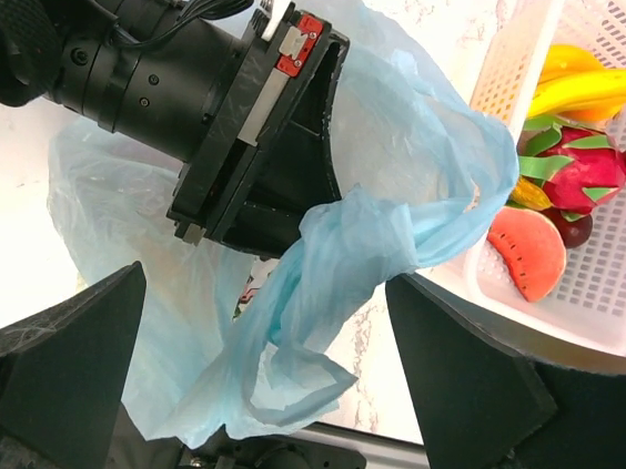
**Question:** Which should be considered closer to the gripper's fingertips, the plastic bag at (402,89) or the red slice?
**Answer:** the plastic bag

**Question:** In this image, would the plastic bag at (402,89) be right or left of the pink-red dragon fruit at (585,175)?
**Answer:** left

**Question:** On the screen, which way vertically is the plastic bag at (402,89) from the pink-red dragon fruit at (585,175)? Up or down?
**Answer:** up

